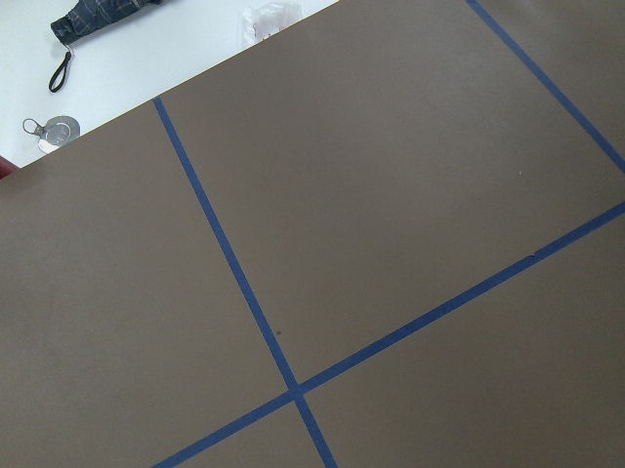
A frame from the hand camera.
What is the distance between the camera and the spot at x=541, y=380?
413 millimeters

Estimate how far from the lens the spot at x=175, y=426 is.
443 millimeters

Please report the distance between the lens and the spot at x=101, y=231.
525 millimeters

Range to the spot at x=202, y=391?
451 millimeters

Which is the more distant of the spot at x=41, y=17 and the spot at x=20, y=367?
The spot at x=41, y=17

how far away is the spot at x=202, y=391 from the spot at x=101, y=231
223 millimeters

